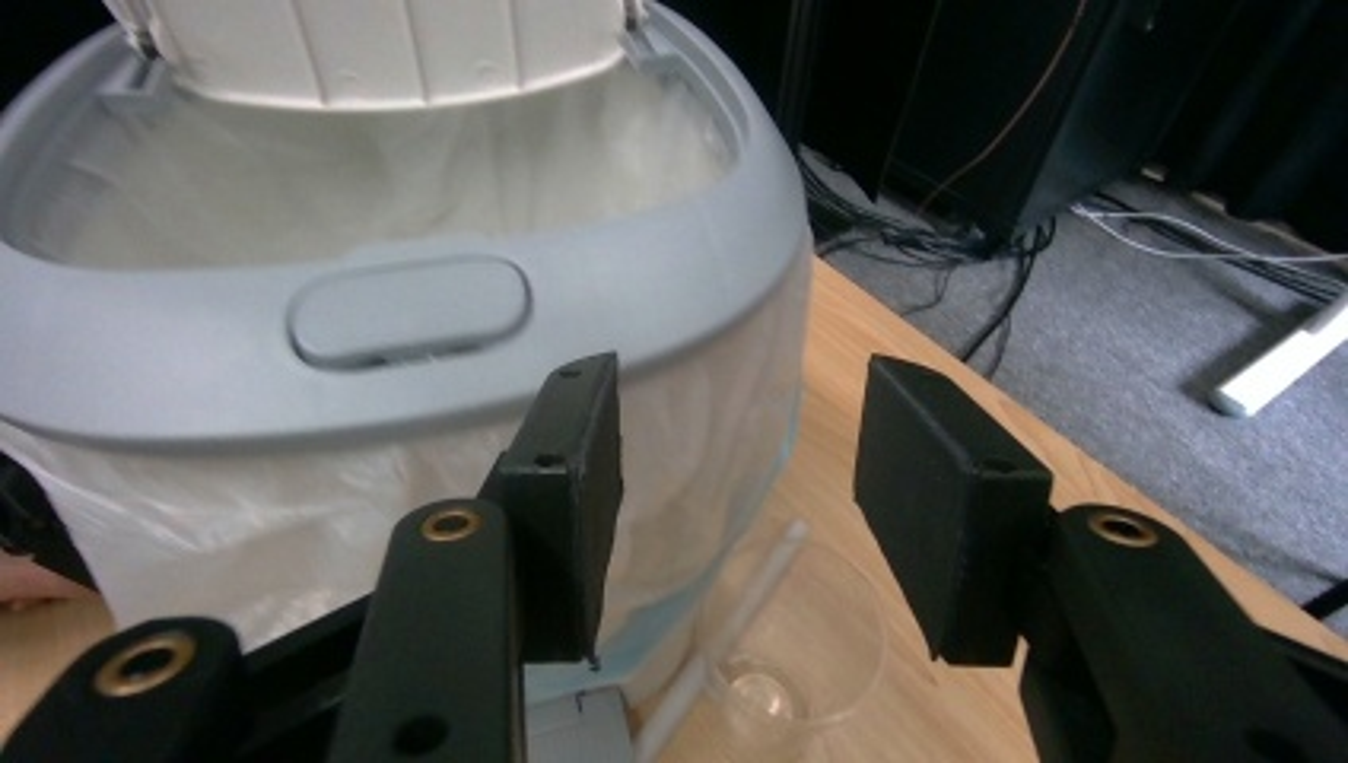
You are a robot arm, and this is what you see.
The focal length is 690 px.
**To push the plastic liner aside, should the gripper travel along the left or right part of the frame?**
Left.

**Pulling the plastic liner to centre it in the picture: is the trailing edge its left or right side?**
Left.

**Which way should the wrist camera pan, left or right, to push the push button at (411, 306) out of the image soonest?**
Right.

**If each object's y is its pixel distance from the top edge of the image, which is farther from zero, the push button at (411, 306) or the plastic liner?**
The plastic liner.

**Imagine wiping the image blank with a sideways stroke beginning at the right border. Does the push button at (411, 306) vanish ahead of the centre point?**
No.

